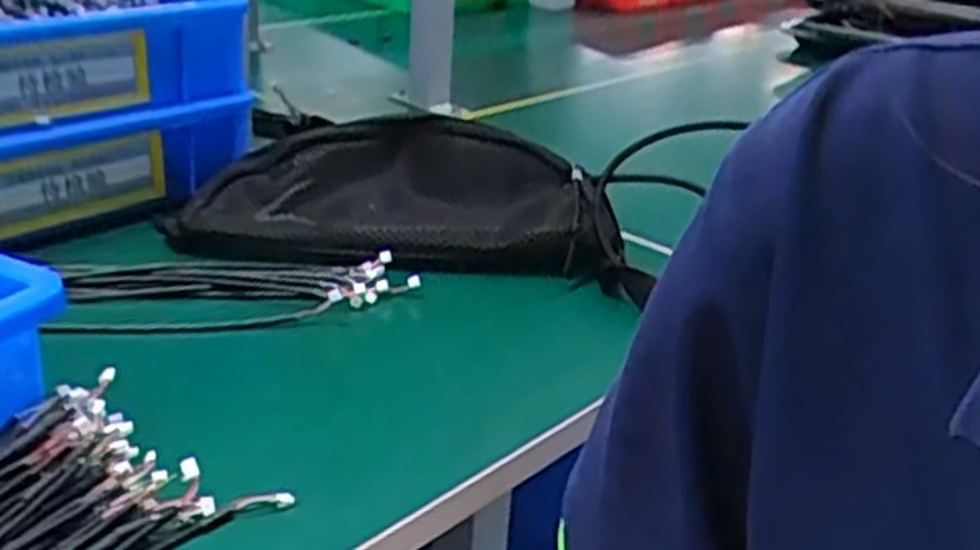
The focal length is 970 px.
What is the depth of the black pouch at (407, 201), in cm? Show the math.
Opposite edges: (156, 223), (655, 282)
Physical size ≈ 32.5 cm
Apparent size = sqrt((655 - 156)^2 + (282 - 223)^2) = 502 px
Distance from the camera = focal length * physical size / apparent size = 970 * 32.5 / 502 = 62.8 cm
